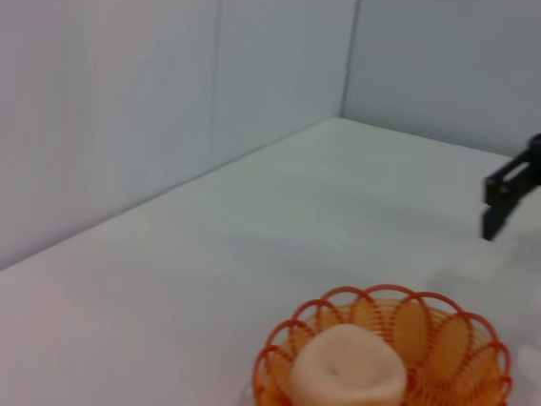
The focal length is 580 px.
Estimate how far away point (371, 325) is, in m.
0.40
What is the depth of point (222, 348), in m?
0.41
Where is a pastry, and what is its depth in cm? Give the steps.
Position in the image: (347, 368)
Endpoints: (293, 365), (403, 365)
Size in the image = 403 − 293 = 110 px
Actual size ≈ 6.1 cm
Depth = focal length × actual size ÷ size in the image = 580 × 6.1 ÷ 110 = 32.2 cm
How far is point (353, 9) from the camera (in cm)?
93.3
